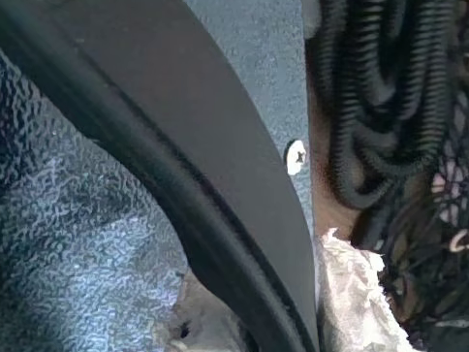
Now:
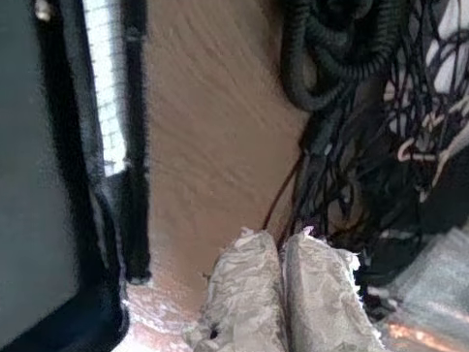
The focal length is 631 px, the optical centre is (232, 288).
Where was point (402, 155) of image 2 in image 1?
[455, 247]
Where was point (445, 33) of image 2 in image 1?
out of view
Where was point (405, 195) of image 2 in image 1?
[460, 283]
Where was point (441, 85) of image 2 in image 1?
out of view
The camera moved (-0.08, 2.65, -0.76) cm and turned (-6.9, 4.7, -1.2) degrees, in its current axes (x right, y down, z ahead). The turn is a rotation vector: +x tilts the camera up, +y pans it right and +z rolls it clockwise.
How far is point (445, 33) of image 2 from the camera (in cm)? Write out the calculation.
Same point in image 1: out of view, so can't triangulate
Depth by eye ~ 78.0 cm
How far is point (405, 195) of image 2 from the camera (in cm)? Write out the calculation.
Same point in image 1: (460, 283)
Lens distortion: small
With the camera's turn undone = (460, 283) rotated by (6.9, -4.7, 1.2) degrees = (405, 212)
Shift in y = 212 - 195 = 17 px
Pixels from centre = 212 - 288 = -76 px
Depth = (focal length * move down - pixels from centre * move ahead) / shift = (631 * 2.65 - (-76) * (-0.76)) / 17 = (1672.15 - 57.76) / 17 = 1614.39 / 17 = 95.0 cm
